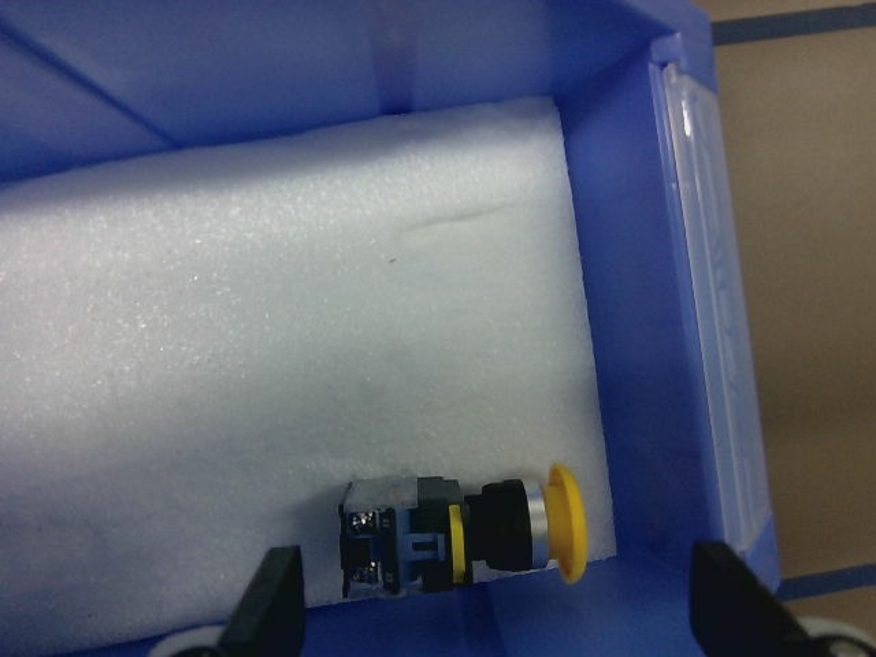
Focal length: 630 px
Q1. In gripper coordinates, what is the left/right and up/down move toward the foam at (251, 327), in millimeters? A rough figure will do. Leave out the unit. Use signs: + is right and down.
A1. (-80, -51)

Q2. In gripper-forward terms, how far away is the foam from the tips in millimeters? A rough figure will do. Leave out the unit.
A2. 69

